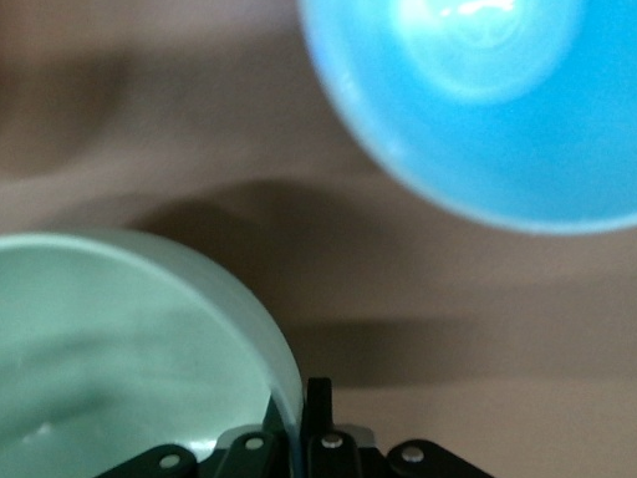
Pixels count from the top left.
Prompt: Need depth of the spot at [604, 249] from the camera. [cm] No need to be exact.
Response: Its depth is about 15cm.

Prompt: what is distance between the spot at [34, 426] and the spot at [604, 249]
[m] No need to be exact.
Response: That's roughly 0.21m.

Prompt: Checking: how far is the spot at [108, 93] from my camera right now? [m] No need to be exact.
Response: It's about 0.16m away.

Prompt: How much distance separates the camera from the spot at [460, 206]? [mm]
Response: Approximately 82mm.

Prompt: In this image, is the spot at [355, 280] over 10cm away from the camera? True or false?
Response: True.

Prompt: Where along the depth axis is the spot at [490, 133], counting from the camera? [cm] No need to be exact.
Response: 12cm, roughly.

